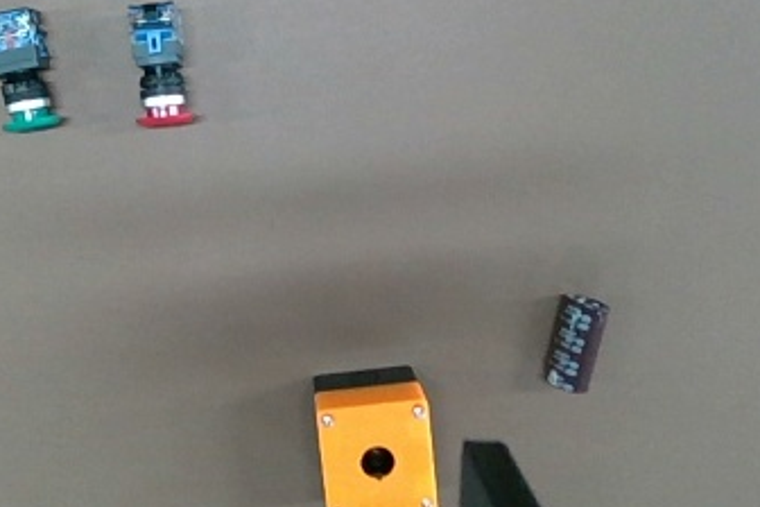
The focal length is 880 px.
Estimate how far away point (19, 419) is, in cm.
62.6
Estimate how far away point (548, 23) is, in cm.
59.4
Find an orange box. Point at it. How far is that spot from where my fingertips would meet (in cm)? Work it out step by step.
Where the fingertips would meet: pixel (212, 462), depth: about 16.4 cm
Orange box: pixel (372, 413), depth: about 56.2 cm
Forward = object depth - fingertip depth = 56.2 - 16.4 = 39.8 cm
Right of the fingertips: about 7.6 cm
Down from the fingertips: about 11.3 cm
Straight-line distance = sqrt(forward^2 + right^2 + down^2) = sqrt(39.8^2 + 7.6^2 + 11.3^2) = 42.1 cm
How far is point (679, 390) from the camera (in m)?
0.623
